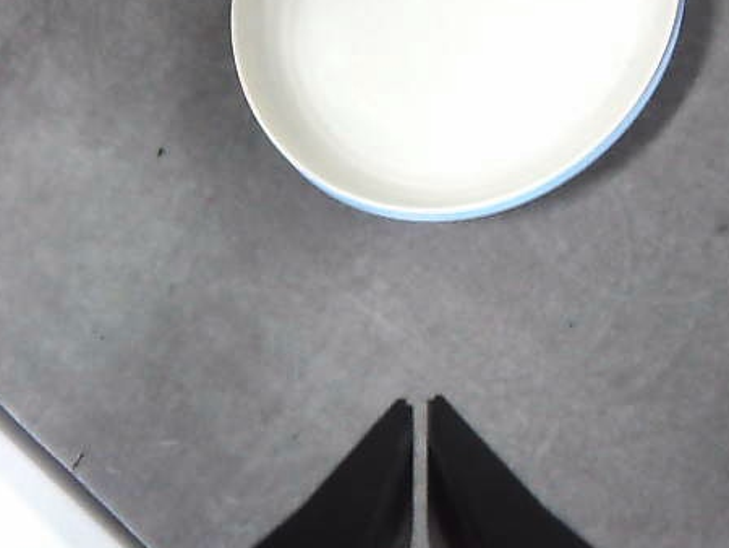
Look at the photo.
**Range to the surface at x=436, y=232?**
33.3 cm

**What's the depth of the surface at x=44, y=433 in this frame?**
38.3 cm

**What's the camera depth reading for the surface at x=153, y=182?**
39.4 cm

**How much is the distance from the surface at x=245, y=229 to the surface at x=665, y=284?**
20.0 cm

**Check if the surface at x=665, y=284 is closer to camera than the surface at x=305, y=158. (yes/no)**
Yes

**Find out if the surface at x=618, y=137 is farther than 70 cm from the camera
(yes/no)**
No

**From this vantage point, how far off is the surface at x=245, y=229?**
36.9 cm

